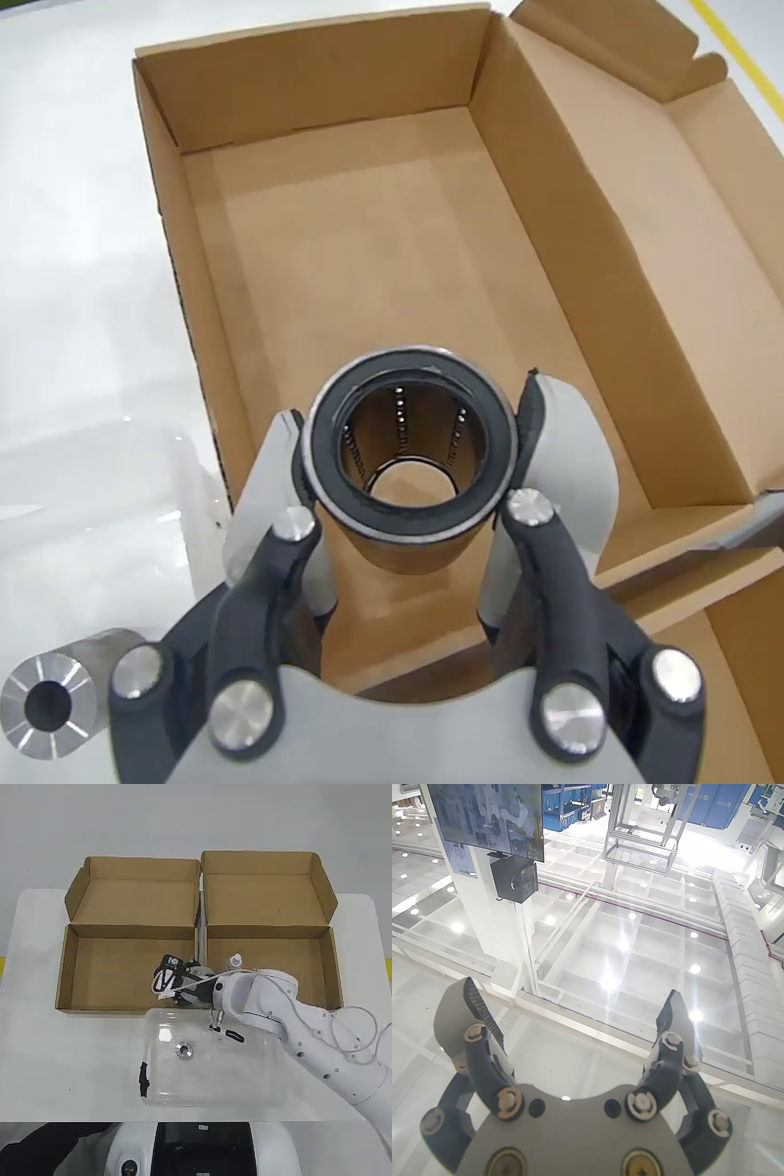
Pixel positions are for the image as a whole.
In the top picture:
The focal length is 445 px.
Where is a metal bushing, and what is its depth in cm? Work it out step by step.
Position in the image: (49, 705)
Edge pixels: (59, 647), (90, 737)
Span in the image = sqrt((90 - 59)**2 + (737 - 647)**2) = 95 px
Physical span ~ 3.5 cm
Distance from the camera = focal length * physical span / span in the image = 445 * 3.5 / 95 = 16.4 cm
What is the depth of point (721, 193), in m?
0.344
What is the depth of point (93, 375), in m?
0.239
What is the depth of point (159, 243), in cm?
26.5
